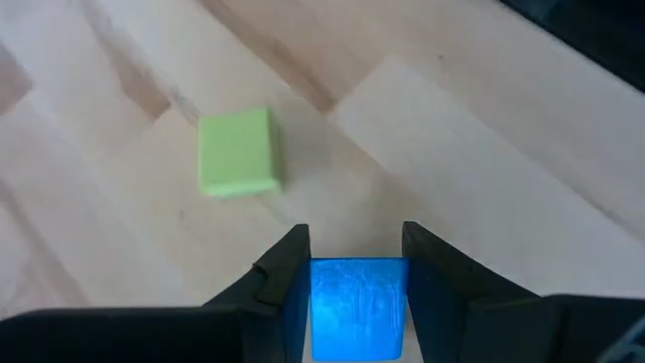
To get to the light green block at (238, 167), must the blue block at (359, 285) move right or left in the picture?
left

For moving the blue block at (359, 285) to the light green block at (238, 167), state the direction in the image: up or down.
up

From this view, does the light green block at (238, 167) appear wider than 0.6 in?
yes

